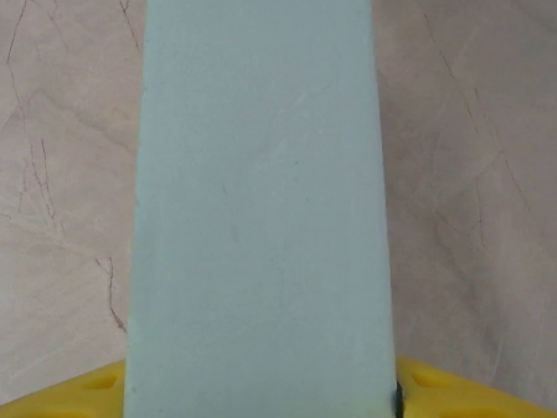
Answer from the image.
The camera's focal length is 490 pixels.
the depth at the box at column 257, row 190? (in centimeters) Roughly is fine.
I'd estimate 8 cm.
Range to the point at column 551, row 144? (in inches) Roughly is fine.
Close to 8 in.
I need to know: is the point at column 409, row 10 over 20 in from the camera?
no
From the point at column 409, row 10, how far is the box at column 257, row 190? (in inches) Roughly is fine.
Best guess: 7 in.
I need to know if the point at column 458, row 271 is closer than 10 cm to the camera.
no
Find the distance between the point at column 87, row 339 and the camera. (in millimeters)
167 mm or so.
